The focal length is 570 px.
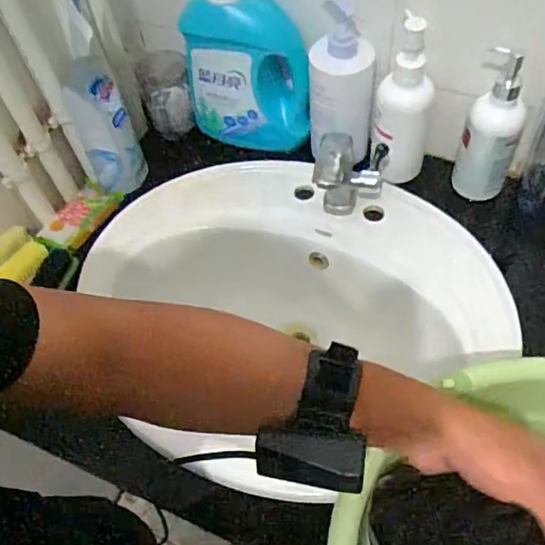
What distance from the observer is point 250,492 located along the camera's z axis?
1.943ft

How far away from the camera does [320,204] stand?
785 millimetres

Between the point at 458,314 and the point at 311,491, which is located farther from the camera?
the point at 458,314

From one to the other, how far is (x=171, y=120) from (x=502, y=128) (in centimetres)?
47.3

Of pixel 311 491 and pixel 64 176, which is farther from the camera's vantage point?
pixel 64 176

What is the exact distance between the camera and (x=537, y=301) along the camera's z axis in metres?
0.752

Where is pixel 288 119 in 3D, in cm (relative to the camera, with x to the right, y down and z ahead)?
(2.3, -21.8, 83.8)

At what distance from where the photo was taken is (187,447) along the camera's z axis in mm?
611

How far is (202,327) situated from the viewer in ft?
1.262

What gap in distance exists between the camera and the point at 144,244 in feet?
2.575

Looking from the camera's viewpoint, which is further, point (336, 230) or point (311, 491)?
point (336, 230)

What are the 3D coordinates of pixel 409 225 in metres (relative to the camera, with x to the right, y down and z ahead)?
(0.182, -0.061, 0.765)

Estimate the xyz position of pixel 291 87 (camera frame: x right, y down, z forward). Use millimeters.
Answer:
(27, -256, 821)

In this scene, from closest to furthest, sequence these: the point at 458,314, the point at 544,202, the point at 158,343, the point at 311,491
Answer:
the point at 158,343
the point at 311,491
the point at 458,314
the point at 544,202

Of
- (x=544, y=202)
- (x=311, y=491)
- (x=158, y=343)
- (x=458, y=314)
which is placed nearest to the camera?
(x=158, y=343)

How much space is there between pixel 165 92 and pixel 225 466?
0.532 meters

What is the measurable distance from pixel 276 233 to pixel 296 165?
111 mm

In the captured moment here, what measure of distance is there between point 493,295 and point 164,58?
1.924ft

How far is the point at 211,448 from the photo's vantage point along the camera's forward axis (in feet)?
1.992

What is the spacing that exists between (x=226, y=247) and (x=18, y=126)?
0.303 meters

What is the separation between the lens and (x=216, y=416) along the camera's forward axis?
0.398 meters

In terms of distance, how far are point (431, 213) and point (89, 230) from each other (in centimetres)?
46.2

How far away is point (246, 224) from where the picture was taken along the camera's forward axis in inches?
31.20
